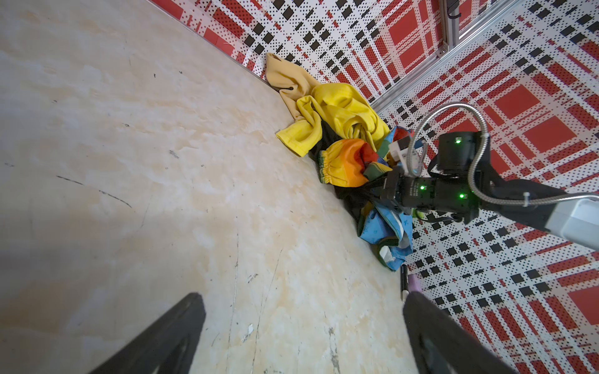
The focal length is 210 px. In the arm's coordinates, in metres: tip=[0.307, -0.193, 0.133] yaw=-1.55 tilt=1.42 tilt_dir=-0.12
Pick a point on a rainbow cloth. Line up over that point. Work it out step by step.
Rainbow cloth: pixel (343, 162)
Going straight down, the gripper lands at: (179, 368)
Gap right in the image ≈ 0.176 m
Gap up in the image ≈ 0.352 m
Image right, in the arm's axes = (cos(yaw), sin(yaw)) = (cos(-1.55), sin(-1.55)) = (0.021, -1.000)
Image up, in the arm's axes = (-sin(yaw), cos(yaw)) = (1.000, 0.021)
Move = gap right * image right + gap up * image up = 0.176 * (0.021, -1.000) + 0.352 * (1.000, 0.021) = (0.356, -0.169) m
Goal = tip + move = (0.307, -0.193) + (0.356, -0.169) = (0.663, -0.362) m
Length of the move = sqrt(0.356^2 + (-0.169)^2) = 0.394 m
Lined up before moving (within 0.02 m)? 0.394 >= 0.02, so no
